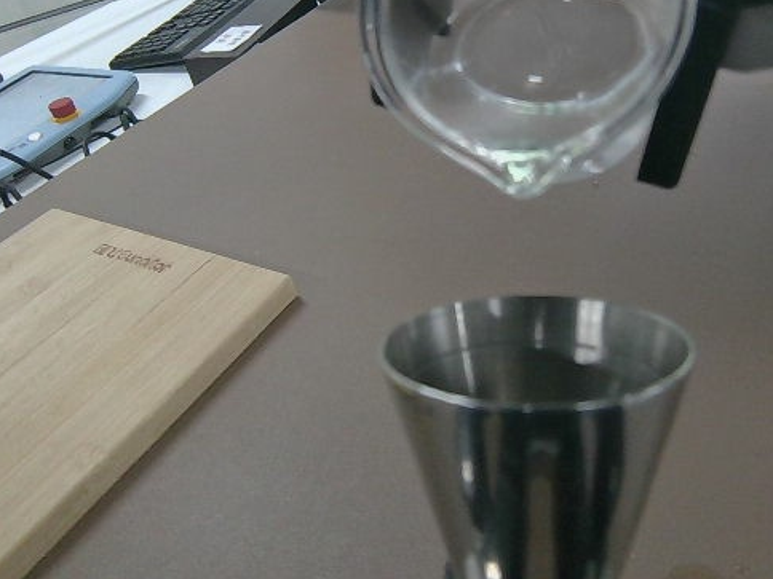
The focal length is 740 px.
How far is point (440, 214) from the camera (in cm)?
51.1
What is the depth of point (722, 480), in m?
0.318
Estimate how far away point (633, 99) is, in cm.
15.0
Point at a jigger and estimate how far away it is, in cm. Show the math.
Pixel: (543, 480)
Edges: (409, 438), (665, 438)
Apparent span = 665 − 409 = 256 px
Actual span ≈ 3.6 cm
Distance = focal length × actual span ÷ apparent span = 740 × 3.6 ÷ 256 = 10.4 cm
